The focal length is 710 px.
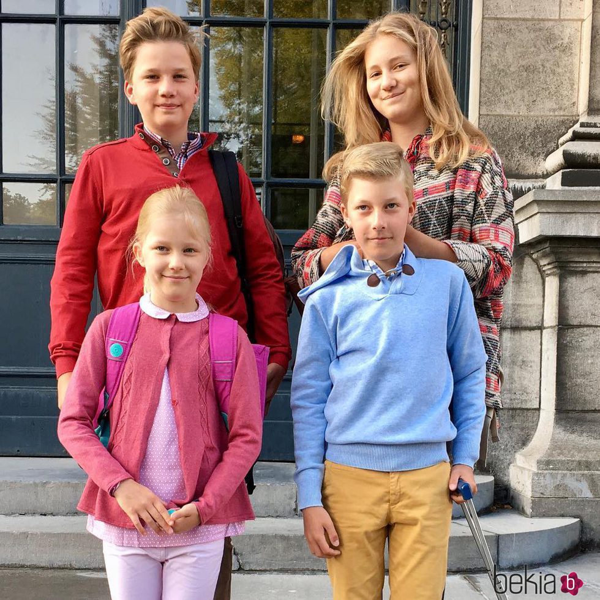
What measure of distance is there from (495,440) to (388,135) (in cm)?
99

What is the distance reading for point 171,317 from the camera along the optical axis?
187cm

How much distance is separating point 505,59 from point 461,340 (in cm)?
272

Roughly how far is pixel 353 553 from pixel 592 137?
307 centimetres

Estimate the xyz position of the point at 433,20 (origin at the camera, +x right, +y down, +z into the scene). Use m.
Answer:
(0.82, -1.71, 4.35)

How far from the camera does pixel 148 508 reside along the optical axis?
5.55ft

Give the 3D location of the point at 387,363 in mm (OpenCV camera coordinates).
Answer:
(224, 163, 1812)

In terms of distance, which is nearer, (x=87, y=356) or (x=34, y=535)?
(x=87, y=356)

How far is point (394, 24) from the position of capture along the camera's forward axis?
2076 millimetres

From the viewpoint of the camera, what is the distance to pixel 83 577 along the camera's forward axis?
133 inches

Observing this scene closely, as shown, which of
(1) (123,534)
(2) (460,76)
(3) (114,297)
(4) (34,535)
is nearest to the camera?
(1) (123,534)

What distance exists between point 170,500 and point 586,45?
354cm

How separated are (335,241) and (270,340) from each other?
368 mm

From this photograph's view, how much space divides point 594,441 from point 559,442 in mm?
198

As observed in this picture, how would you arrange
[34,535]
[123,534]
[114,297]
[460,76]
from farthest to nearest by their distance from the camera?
[460,76] > [34,535] > [114,297] > [123,534]

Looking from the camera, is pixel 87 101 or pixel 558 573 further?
pixel 87 101

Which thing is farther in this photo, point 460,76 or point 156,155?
point 460,76

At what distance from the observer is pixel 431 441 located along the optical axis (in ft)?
5.95

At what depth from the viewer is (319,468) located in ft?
6.16

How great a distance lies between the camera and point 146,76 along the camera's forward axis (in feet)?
6.76

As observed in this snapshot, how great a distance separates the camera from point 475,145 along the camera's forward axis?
2.05 m

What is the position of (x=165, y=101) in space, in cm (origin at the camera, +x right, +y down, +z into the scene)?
(-39, -57, 205)

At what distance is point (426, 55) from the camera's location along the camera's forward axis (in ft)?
6.69
